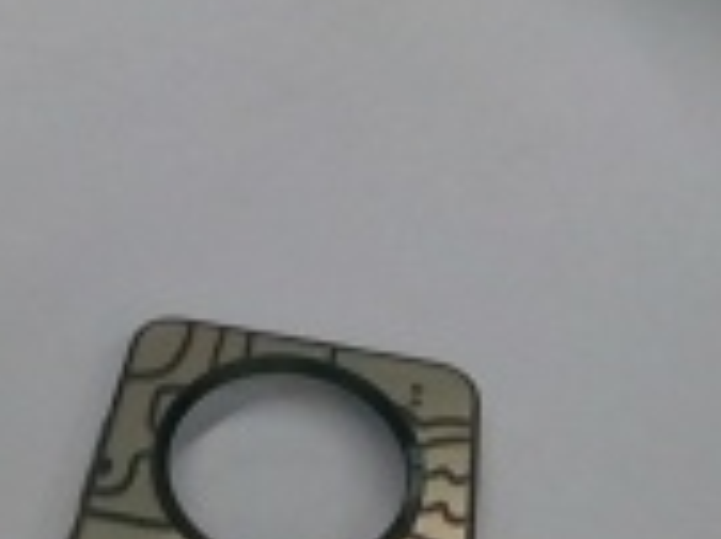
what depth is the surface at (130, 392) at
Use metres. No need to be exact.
Roughly 0.25 m from the viewpoint.
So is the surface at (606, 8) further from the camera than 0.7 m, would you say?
Nope.
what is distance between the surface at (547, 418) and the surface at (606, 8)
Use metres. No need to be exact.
About 0.17 m apart.
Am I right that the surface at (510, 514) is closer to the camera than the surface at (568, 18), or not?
Yep.
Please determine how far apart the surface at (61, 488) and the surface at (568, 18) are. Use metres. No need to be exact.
It comes to 0.23 m.
